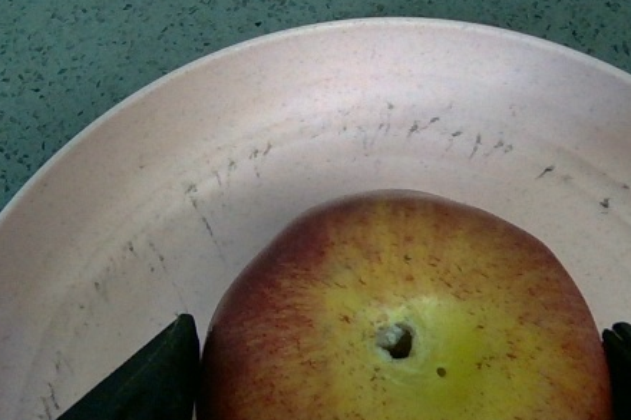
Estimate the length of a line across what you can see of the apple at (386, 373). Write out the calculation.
Actual size: about 6.2 cm
Opposite edges: (201, 373), (607, 373)
Apparent size = 607 - 201 = 406 px
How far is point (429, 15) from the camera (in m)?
0.195
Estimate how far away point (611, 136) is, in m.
0.154
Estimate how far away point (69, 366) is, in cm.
15.1
